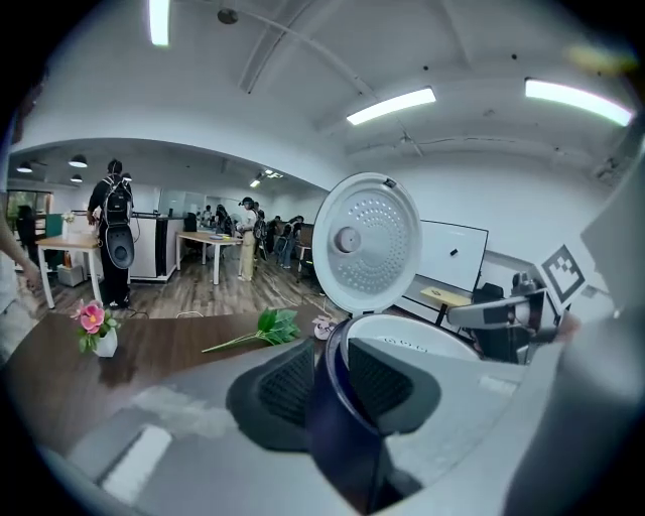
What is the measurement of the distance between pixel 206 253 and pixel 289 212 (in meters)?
2.97

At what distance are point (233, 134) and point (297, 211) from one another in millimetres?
3254

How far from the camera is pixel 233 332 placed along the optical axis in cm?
39.8

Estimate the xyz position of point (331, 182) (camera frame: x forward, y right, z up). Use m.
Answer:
(3.123, 0.060, 1.814)

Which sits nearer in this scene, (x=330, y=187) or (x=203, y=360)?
(x=203, y=360)

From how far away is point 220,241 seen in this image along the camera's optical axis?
2.11 m

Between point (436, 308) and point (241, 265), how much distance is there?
3.62 meters

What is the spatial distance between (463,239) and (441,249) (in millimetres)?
364

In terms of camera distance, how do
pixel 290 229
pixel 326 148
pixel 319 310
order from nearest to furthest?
pixel 319 310 < pixel 326 148 < pixel 290 229

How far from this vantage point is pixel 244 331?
16.48 inches

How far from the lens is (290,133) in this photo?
225.9 centimetres

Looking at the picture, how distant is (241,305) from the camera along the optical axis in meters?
1.82

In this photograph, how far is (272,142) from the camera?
2.14 meters

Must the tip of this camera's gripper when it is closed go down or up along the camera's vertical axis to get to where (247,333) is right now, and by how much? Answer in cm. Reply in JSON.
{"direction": "down", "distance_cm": 15.8}

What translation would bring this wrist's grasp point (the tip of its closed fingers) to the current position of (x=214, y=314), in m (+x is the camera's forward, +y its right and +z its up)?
(1.358, -1.325, -0.527)

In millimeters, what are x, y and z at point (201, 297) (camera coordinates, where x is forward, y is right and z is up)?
(1693, -1733, -451)

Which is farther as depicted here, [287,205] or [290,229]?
[287,205]

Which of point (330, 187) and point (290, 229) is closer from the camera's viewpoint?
point (330, 187)

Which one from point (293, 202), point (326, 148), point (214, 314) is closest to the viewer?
point (214, 314)

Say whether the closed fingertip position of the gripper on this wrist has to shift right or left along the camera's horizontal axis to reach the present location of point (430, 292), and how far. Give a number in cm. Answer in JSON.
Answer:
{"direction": "right", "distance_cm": 127.4}

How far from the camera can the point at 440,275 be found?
2.10m

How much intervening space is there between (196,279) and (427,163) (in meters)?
4.58

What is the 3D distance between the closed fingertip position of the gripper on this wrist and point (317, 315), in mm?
511

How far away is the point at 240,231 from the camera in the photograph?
2.54m

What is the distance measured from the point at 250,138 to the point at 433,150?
3.15 meters

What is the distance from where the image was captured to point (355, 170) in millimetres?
3323

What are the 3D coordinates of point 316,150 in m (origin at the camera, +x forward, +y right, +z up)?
(2.689, -0.234, 2.347)
